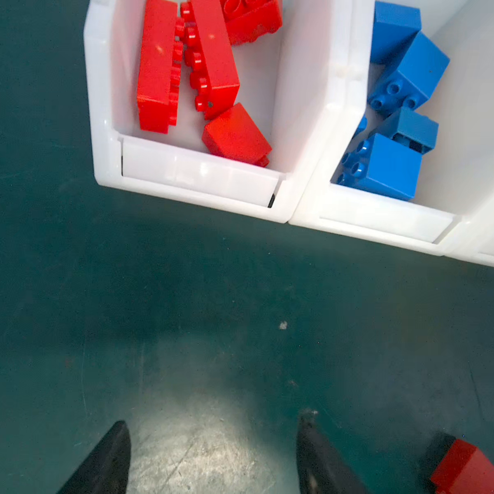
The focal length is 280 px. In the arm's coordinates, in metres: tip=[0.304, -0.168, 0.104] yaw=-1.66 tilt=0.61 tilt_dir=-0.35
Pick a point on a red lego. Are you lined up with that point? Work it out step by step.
Red lego: at (465, 474)
Going straight down, the gripper lands at: (189, 353)
Gap right in the image ~ 0.201 m
Gap up in the image ~ -0.085 m
Image right, in the arm's axes = (cos(yaw), sin(yaw)) = (cos(-1.66), sin(-1.66)) = (-0.089, -0.996)
Image up, in the arm's axes = (-sin(yaw), cos(yaw)) = (0.996, -0.089)
Move = gap right * image right + gap up * image up = 0.201 * (-0.089, -0.996) + (-0.085) * (0.996, -0.089) = (-0.103, -0.193) m
Target = tip + move = (0.304, -0.168) + (-0.103, -0.193) = (0.201, -0.361) m
Distance to move = sqrt((-0.103)**2 + (-0.193)**2) = 0.219 m
Lined up (within 0.02 m)? 0.219 >= 0.02, so no
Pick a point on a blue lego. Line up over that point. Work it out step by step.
Blue lego: at (410, 78)
Going straight down, the gripper lands at: (189, 353)
Gap right in the image ~ 0.150 m
Gap up in the image ~ 0.178 m
Image right, in the arm's axes = (cos(yaw), sin(yaw)) = (cos(-1.66), sin(-1.66)) = (-0.089, -0.996)
Image up, in the arm's axes = (-sin(yaw), cos(yaw)) = (0.996, -0.089)
Move = gap right * image right + gap up * image up = 0.150 * (-0.089, -0.996) + 0.178 * (0.996, -0.089) = (0.164, -0.165) m
Target = tip + move = (0.304, -0.168) + (0.164, -0.165) = (0.468, -0.333) m
Distance to move = sqrt(0.164**2 + (-0.165)**2) = 0.233 m
Lined up before the move (within 0.02 m)? 0.233 >= 0.02, so no
